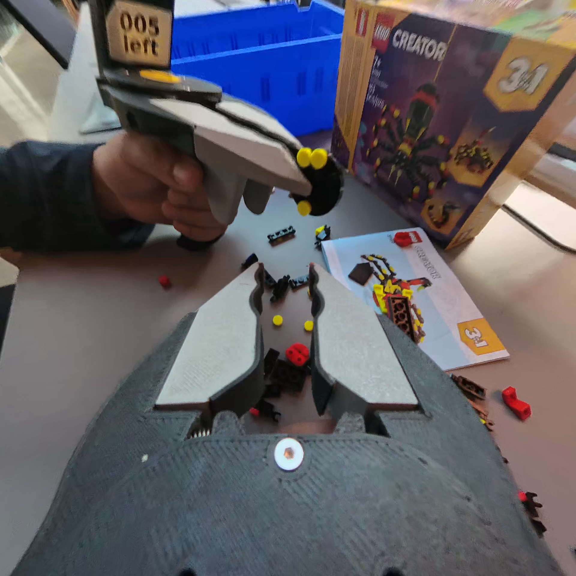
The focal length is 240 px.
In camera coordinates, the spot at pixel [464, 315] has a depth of 7.6 in.
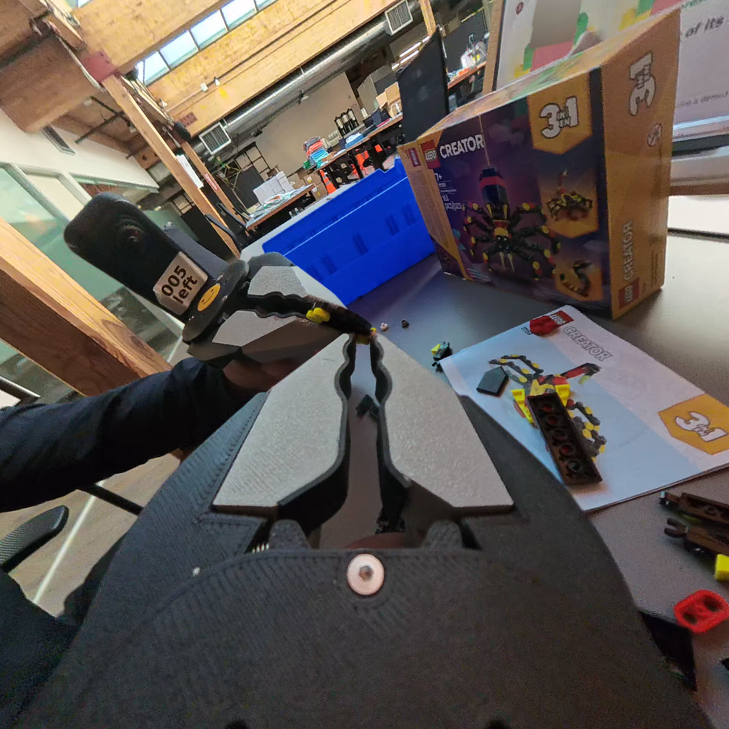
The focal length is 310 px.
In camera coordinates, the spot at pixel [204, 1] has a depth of 139.7 in.
